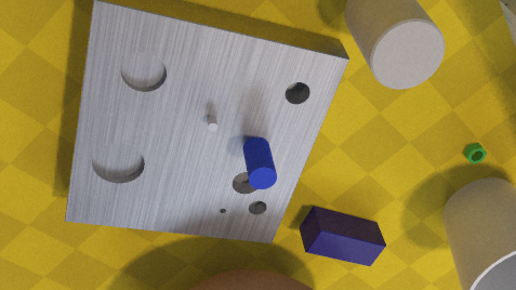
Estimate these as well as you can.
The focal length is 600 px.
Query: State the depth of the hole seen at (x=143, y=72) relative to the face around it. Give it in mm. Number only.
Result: 4
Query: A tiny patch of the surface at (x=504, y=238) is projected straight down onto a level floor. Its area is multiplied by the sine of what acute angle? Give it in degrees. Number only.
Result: 9
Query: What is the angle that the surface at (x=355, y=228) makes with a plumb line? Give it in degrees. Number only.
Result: 0
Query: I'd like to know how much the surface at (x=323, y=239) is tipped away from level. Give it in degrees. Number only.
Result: 1
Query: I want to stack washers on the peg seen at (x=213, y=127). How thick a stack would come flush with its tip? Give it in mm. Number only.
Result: 8
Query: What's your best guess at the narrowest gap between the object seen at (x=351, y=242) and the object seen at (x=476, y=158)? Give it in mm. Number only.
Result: 82
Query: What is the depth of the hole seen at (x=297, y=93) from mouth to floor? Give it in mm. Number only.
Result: 15
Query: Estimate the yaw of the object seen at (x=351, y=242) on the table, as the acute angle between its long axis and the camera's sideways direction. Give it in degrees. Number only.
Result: 25
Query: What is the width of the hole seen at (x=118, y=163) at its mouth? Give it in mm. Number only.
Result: 30
